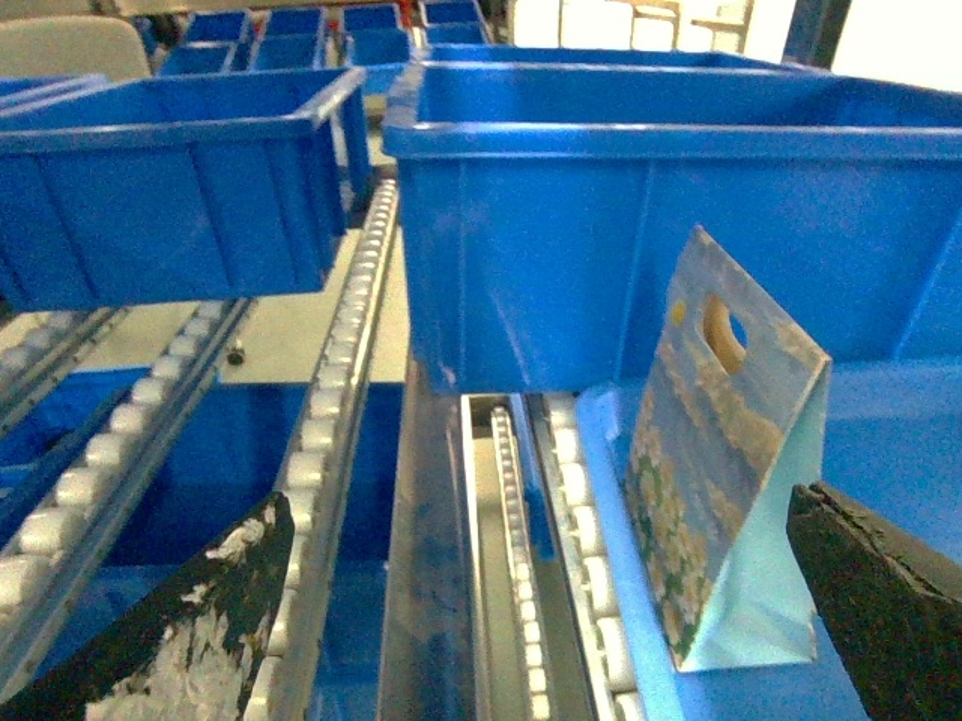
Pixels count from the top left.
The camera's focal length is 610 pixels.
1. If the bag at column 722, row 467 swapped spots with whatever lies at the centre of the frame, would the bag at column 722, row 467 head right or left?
left
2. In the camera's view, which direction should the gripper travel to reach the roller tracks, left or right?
left
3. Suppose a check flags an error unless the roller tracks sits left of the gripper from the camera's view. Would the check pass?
yes
